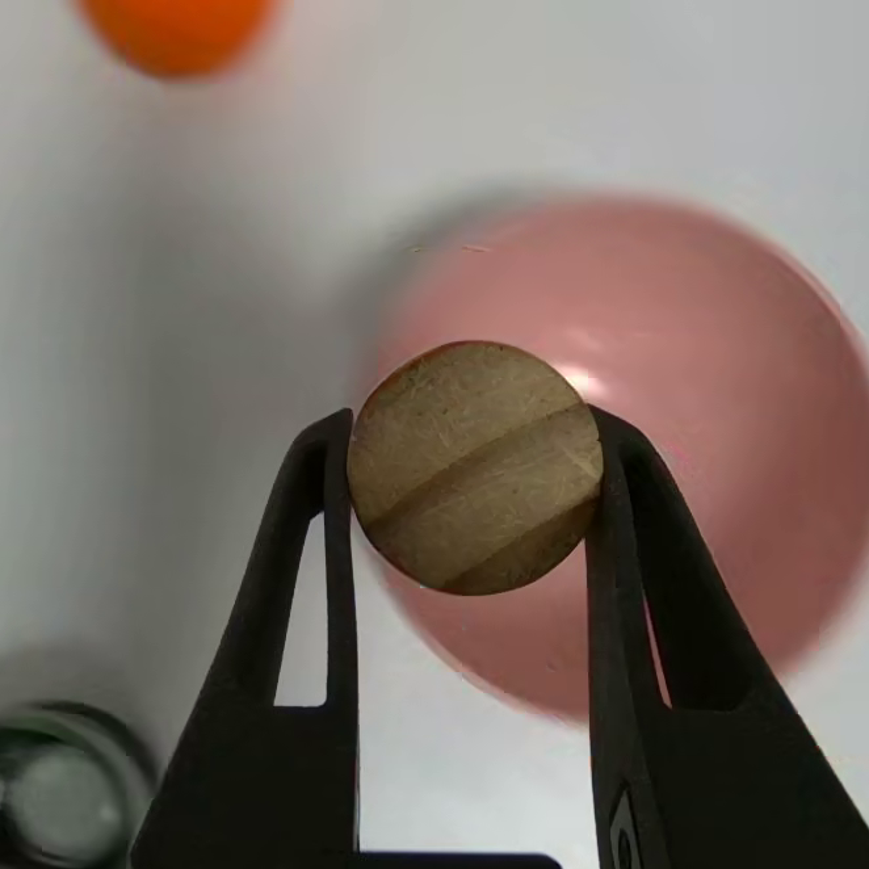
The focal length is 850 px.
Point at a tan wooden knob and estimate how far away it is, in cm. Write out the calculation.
Position in the image: (477, 471)
Edges: (348, 468), (603, 468)
Size in pixels = 603 - 348 = 255 px
Actual size ~ 3.1 cm
Distance from the camera = focal length * actual size / size in pixels = 850 * 3.1 / 255 = 10.3 cm
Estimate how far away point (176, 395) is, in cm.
32.1
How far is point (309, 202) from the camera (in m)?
0.331
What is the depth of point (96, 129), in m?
0.335
